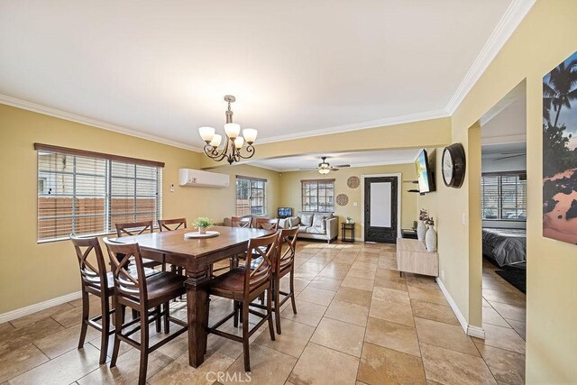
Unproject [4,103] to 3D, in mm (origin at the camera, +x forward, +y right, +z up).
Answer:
(2471, -3164, 993)

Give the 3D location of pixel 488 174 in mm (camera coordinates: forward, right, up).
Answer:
(5898, 5303, 479)

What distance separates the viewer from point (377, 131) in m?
3.25

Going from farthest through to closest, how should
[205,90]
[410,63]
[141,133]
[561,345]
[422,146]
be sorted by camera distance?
[141,133], [422,146], [205,90], [410,63], [561,345]

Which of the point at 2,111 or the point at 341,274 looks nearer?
the point at 2,111

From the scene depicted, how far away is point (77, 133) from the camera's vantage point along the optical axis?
3059 millimetres

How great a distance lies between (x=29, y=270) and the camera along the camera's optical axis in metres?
2.66

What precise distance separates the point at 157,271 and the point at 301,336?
160 centimetres

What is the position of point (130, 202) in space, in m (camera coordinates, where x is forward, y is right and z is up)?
(3.73, -2.66, -0.17)

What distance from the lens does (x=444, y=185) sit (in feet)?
10.0

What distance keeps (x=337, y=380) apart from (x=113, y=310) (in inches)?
80.2

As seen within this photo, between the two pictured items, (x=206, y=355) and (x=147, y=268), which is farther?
(x=147, y=268)

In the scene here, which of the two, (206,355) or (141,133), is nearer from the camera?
(206,355)

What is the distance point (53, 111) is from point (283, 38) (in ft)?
10.4

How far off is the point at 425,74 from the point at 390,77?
1.00 ft

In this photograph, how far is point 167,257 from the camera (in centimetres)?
187

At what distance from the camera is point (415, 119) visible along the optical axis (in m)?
2.99

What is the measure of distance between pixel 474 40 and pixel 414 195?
17.8 ft

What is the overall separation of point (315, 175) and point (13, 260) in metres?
6.75

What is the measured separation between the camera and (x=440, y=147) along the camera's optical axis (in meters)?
3.14

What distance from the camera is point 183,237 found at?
8.13ft

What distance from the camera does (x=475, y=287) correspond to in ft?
7.14

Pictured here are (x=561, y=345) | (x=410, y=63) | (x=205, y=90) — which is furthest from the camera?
(x=205, y=90)
